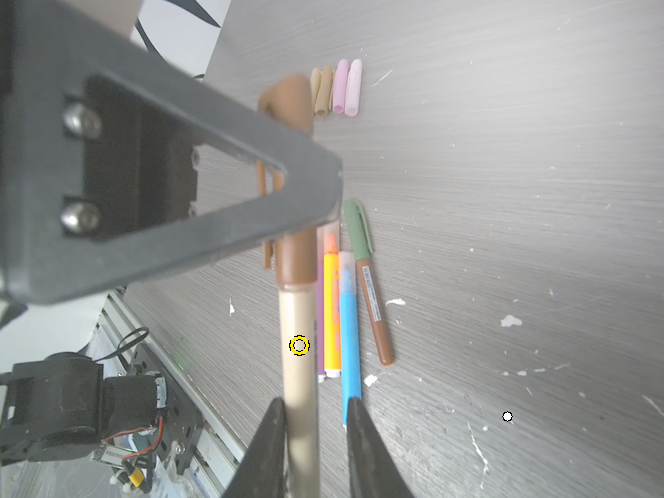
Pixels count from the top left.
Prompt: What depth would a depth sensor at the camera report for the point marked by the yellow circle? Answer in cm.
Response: 8 cm or so.

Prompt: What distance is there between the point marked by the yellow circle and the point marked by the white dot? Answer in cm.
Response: Just about 16 cm.

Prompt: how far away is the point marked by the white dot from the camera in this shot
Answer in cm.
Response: About 17 cm.

